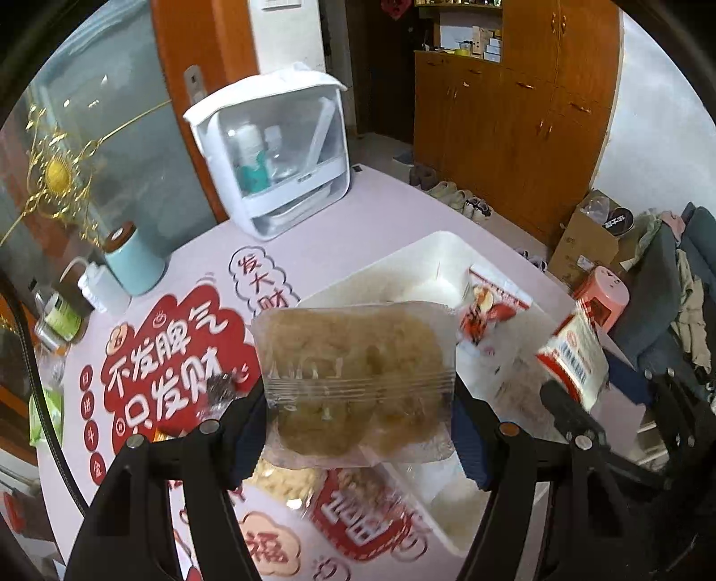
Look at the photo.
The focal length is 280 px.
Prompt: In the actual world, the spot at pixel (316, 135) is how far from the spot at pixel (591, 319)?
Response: ~50.2 centimetres

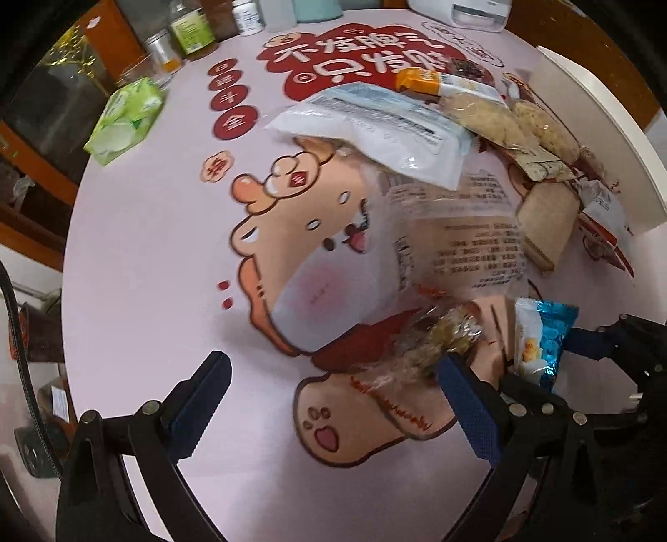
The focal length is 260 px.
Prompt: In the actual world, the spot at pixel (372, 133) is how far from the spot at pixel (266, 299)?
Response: ~13.5 centimetres

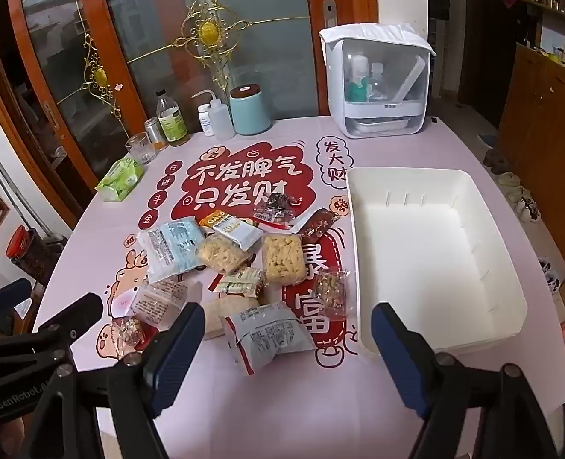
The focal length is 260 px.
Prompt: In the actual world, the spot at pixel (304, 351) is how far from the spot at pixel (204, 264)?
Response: ~21.2 centimetres

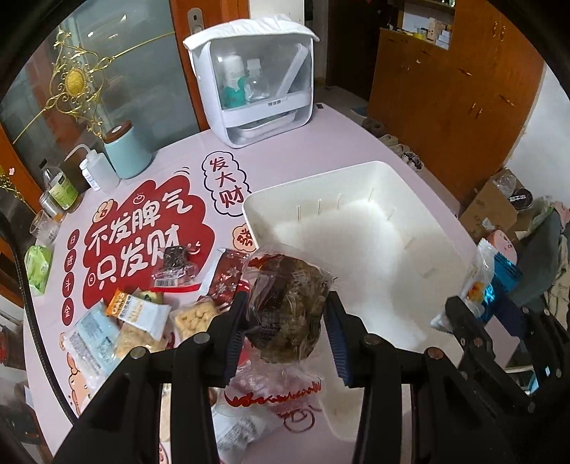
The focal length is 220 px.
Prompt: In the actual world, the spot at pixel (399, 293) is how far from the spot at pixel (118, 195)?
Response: ~65.4 centimetres

